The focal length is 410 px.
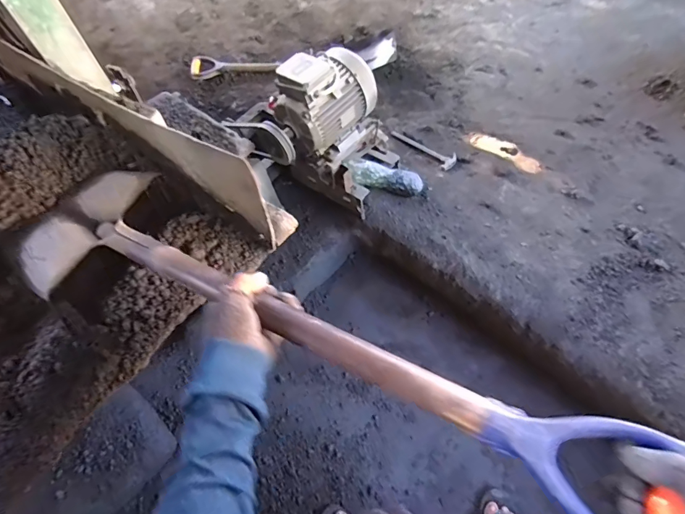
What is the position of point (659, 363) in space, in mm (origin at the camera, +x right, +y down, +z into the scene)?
(834, 281, 1080)

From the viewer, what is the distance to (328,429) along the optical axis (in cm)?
124.7

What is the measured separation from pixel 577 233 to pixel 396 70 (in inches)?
39.03

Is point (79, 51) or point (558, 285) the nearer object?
point (79, 51)

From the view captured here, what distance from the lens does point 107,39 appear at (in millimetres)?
1923

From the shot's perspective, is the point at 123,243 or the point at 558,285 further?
the point at 558,285

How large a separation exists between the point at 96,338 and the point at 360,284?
1010 mm

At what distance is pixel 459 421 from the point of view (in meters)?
0.390

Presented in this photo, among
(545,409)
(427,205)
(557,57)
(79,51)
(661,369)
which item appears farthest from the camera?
(557,57)

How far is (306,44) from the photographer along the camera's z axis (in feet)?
6.073

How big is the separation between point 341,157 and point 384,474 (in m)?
0.954

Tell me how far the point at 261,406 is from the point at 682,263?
4.619 feet

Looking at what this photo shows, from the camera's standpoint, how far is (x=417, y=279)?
136.2 centimetres

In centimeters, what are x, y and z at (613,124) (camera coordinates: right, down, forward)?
(100.4, -49.0, 151.7)

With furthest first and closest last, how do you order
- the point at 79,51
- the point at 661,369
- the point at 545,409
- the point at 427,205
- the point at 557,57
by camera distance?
the point at 557,57 → the point at 427,205 → the point at 545,409 → the point at 661,369 → the point at 79,51

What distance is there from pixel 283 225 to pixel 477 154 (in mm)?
1064

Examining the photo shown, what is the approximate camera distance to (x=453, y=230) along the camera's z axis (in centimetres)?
133.0

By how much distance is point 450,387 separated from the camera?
406 millimetres

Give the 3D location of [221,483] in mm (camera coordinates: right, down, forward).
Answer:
(-110, 206, 367)

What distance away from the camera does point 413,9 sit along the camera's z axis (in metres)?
1.889

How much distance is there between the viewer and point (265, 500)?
3.793 feet

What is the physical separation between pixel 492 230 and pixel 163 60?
1638mm

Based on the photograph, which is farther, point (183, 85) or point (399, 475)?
point (183, 85)
